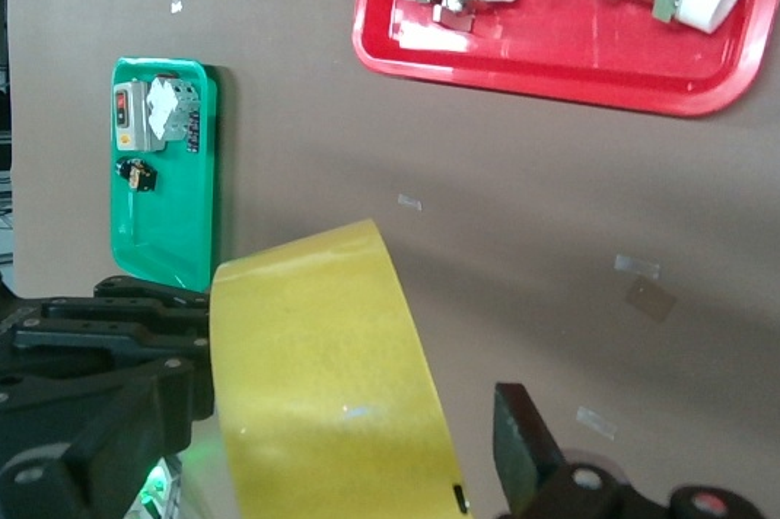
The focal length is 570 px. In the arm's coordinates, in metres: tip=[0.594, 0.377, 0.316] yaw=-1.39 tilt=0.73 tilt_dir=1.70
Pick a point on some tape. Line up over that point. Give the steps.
Tape: pixel (340, 448)
Going straight down, the gripper lands at: (334, 394)
Error right in the picture ≈ 0.005 m
Error up in the picture ≈ -0.013 m
Picture right, in the arm's axes = (cos(yaw), sin(yaw)) = (cos(-1.39), sin(-1.39)) = (0.180, -0.984)
Picture up, in the arm's axes = (-sin(yaw), cos(yaw)) = (0.984, 0.180)
Move = error right × picture right + error up × picture up = 0.005 × (0.180, -0.984) + (-0.013) × (0.984, 0.180) = (-0.012, -0.007) m
New position = tip + move = (0.594, 0.377) + (-0.012, -0.007) = (0.582, 0.370) m
Length of the move = √((-0.012)² + (-0.007)²) = 0.014 m
Already lined up (within 0.02 m)? 0.014 < 0.02, so yes
